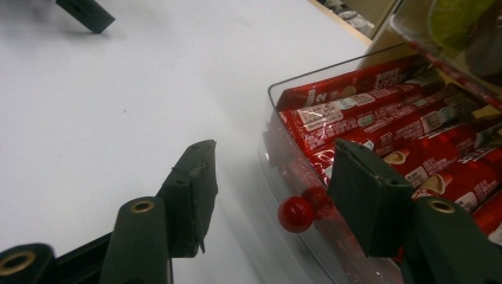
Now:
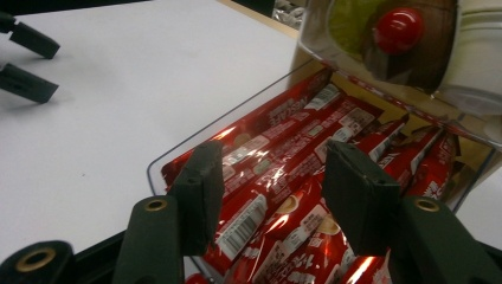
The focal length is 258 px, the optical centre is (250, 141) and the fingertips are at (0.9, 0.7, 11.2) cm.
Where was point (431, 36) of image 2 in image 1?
out of view
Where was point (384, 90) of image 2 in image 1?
[482, 86]
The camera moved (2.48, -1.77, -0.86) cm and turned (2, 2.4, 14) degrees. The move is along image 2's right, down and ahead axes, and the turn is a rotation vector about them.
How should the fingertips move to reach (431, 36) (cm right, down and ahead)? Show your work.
Match in image 1: out of view, so can't triangulate
Depth by eye ≈ 10.6 cm
Right of the camera = (x - centre x) × depth / focal length = (431 - 250) × 10.6 / 258 = 7.4 cm
Down from the camera = (y - centre y) × depth / focal length = (36 - 141) × 10.6 / 258 = -4.3 cm
From the fingertips = (right, down, depth) - fingertips = (7.4, -4.3, 10.6) - (0.9, 0.7, 11.2) = (6.5, -5.0, -0.6) cm
Between the fingers? no
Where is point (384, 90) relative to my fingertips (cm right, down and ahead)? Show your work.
Match in image 1: (482, 86)
Lens distortion: small
With the camera's turn undone = (482, 86) rotated by (-2, -2.4, -14) degrees = (443, 46)
Disparity in x = 443 - 384 = 59 px
Pixels from centre = 443 - 250 = 193 px
Depth = (focal length × move right - pixels from centre × move ahead) / disparity = (258 × 2.48 - 193 × (-0.86)) / 59 = (639.84 - (-165.98)) / 59 = 805.82 / 59 = 13.7 cm
Right of the camera = (x - centre x) × depth / focal length = (384 - 250) × 13.7 / 258 = 7.1 cm
Down from the camera = (y - centre y) × depth / focal length = (90 - 141) × 13.7 / 258 = -2.7 cm
From the fingertips = (right, down, depth) - fingertips = (7.1, -2.7, 13.7) - (0.9, 0.7, 11.2) = (6.2, -3.4, 2.5) cm
Between the fingers? no
